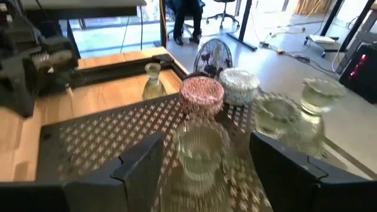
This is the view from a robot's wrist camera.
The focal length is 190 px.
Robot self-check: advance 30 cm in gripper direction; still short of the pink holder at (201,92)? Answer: No.
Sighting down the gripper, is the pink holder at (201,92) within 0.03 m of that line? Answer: Yes.
